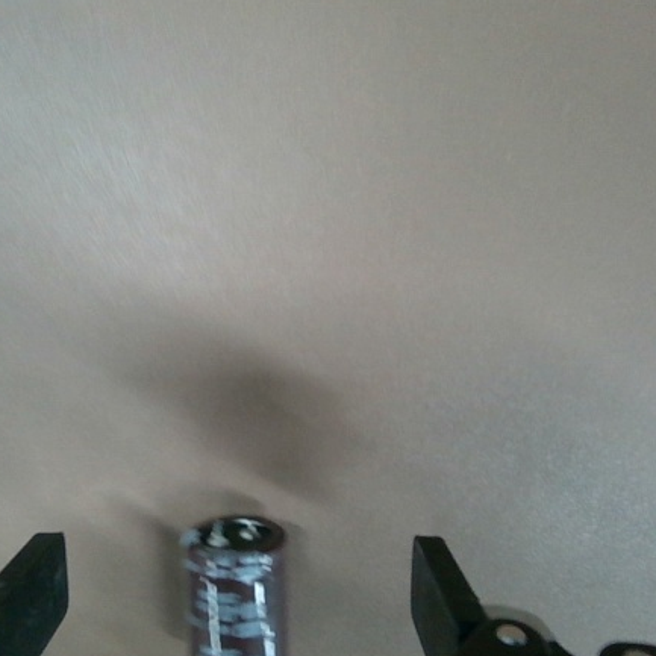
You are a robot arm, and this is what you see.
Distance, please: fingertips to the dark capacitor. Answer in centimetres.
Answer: 1.0
